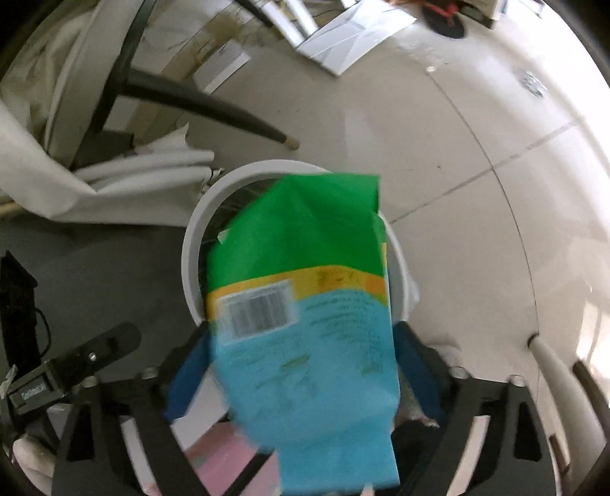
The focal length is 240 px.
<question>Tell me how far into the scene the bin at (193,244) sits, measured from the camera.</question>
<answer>Around 24.8cm</answer>
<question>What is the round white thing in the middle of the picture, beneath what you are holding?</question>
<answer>A bin.</answer>
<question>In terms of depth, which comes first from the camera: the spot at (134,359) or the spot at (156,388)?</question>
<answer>The spot at (156,388)</answer>
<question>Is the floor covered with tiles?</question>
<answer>Yes, it's tiled.</answer>
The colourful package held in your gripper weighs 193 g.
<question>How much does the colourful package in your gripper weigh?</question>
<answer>The package in your gripper weighs 193 g.</answer>
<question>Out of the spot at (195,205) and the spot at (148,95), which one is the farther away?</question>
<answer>The spot at (195,205)</answer>
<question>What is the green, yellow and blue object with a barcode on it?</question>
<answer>A packaging bag.</answer>
